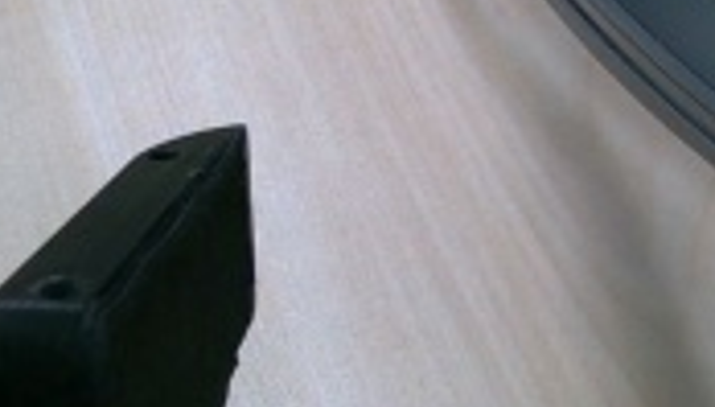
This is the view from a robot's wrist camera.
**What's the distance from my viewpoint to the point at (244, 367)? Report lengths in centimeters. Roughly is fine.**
approximately 19 cm

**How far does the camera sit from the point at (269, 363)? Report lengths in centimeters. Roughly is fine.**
approximately 19 cm

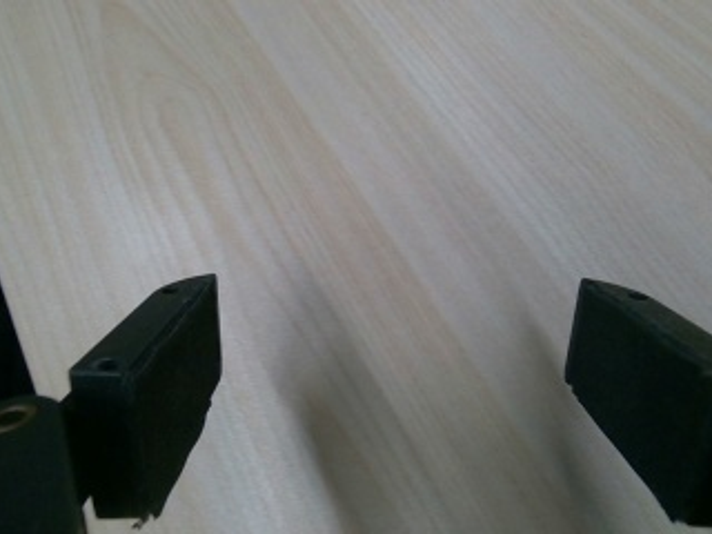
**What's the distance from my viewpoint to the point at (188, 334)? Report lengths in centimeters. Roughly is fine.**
approximately 8 cm

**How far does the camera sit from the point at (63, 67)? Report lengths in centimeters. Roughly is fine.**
approximately 16 cm

